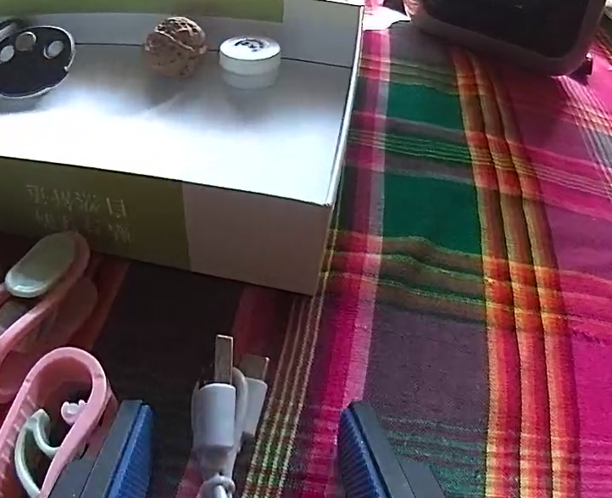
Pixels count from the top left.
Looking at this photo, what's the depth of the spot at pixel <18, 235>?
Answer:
15.5 centimeters from the camera.
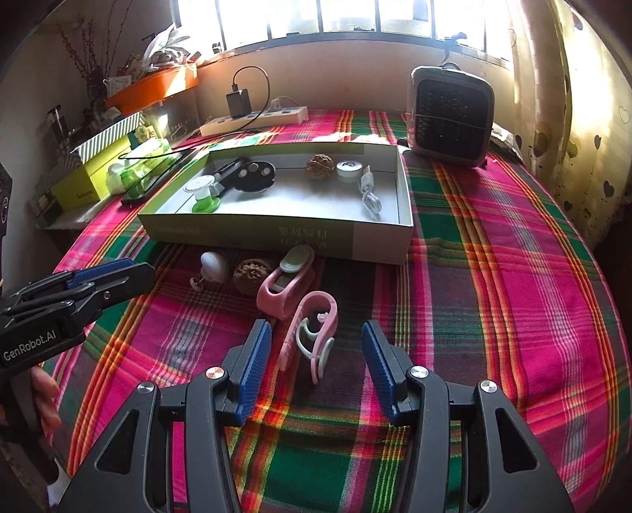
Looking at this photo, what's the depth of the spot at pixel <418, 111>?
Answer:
24.2 centimeters from the camera.
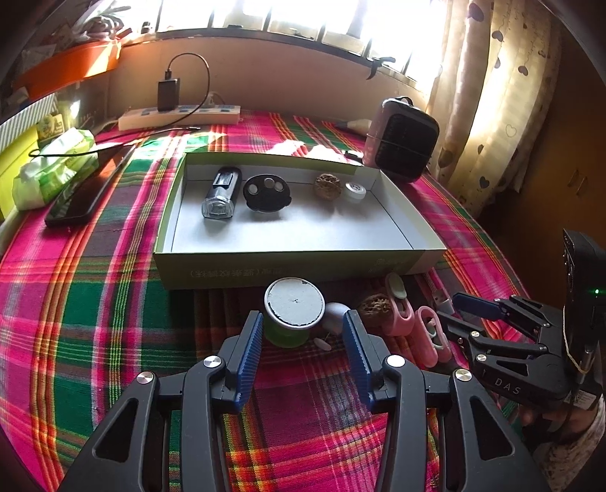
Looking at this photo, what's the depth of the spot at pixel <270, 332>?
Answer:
13.7 centimeters from the camera.
